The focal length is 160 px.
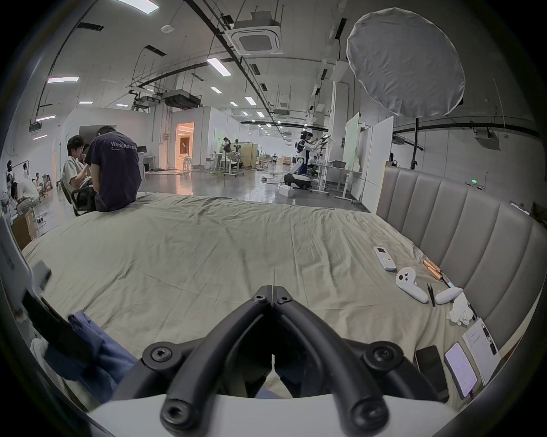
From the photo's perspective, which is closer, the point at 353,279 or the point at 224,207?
the point at 353,279

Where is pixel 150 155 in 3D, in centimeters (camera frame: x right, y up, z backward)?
(-555.3, 283.6, -553.3)

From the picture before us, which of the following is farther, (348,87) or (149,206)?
(348,87)

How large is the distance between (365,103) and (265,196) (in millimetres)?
5797

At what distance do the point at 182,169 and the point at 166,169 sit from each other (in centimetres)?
99.2

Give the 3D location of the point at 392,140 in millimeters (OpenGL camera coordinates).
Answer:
(1841, 1220, -1869)

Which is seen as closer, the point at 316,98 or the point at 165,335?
the point at 165,335

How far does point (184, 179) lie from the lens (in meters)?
4.565

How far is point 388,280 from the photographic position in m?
0.383

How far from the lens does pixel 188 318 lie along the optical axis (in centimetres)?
24.3

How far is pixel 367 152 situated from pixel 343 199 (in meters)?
1.238

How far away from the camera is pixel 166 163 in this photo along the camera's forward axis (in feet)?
19.943

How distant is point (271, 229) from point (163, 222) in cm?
48.1

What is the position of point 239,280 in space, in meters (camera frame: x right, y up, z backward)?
(-0.082, -0.150, -0.367)

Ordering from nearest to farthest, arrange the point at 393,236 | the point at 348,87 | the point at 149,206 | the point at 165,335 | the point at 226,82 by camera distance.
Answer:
the point at 165,335
the point at 393,236
the point at 149,206
the point at 348,87
the point at 226,82

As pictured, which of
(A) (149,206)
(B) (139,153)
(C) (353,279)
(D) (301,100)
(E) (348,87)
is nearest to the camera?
(C) (353,279)

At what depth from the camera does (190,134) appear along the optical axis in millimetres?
6061

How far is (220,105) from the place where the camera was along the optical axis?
6.232m

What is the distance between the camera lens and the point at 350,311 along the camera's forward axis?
0.294 m

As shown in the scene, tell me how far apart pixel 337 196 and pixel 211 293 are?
3847 mm

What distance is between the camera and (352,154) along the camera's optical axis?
3354 millimetres

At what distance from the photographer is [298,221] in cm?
75.4

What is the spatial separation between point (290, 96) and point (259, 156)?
11.240ft
